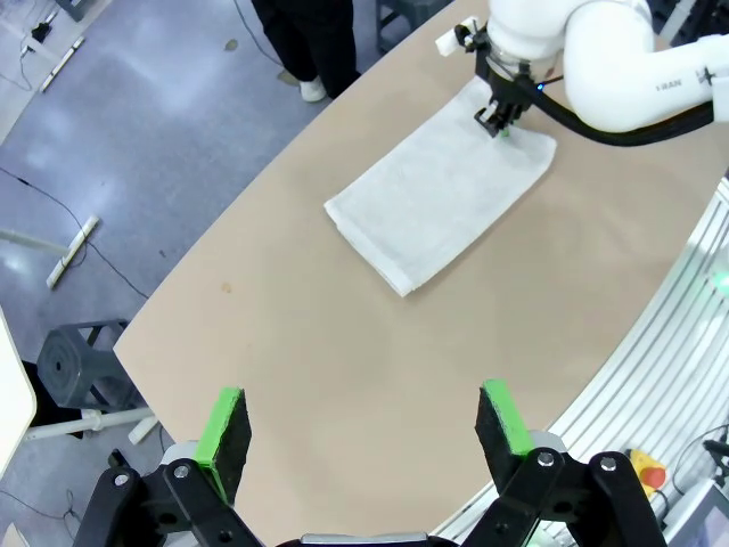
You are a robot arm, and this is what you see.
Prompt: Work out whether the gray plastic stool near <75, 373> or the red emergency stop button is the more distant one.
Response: the gray plastic stool

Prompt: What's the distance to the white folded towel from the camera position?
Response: 0.611 m

